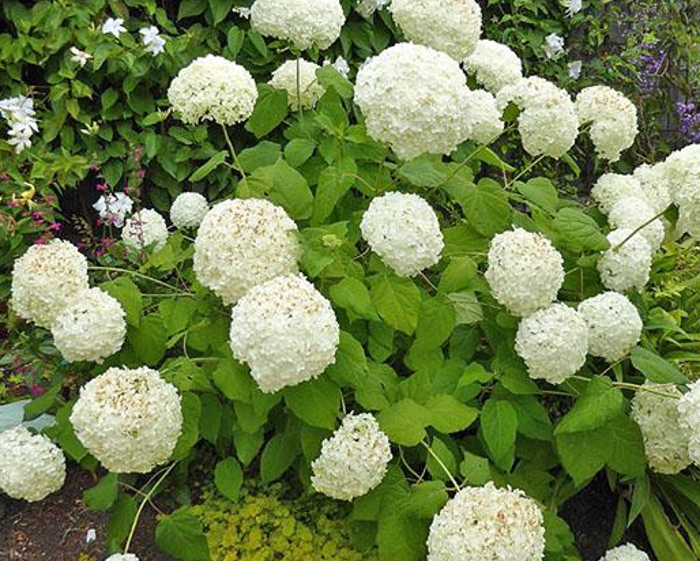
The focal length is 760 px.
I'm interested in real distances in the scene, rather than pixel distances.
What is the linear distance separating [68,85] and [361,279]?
6.91 feet

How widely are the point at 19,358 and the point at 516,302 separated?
186cm

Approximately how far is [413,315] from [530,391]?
0.43 metres

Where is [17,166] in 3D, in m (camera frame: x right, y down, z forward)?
(-1.44, -0.49, 3.31)

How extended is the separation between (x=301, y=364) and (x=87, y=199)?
102 inches

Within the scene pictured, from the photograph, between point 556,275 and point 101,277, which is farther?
point 101,277

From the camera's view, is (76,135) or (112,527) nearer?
(112,527)

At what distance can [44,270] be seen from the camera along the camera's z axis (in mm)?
2152

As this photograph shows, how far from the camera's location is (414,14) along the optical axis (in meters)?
2.30

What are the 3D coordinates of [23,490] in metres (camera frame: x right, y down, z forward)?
(-0.93, 0.60, 2.20)

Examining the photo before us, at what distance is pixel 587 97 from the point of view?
261 centimetres

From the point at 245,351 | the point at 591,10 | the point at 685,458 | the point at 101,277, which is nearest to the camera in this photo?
the point at 245,351

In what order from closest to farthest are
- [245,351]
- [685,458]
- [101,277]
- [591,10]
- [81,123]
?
[245,351] → [685,458] → [101,277] → [81,123] → [591,10]

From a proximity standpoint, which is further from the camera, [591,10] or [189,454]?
[591,10]

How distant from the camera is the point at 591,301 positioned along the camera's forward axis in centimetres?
213

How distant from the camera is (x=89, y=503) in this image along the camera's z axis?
2.15 metres

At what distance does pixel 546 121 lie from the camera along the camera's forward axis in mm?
2295

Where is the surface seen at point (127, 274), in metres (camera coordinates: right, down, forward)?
(-0.76, -0.02, 2.62)

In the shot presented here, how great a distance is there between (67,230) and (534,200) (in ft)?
8.55

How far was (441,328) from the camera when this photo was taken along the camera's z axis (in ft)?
6.76

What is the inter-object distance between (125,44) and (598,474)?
105 inches

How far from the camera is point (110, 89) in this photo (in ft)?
11.5

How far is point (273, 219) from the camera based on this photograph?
189cm
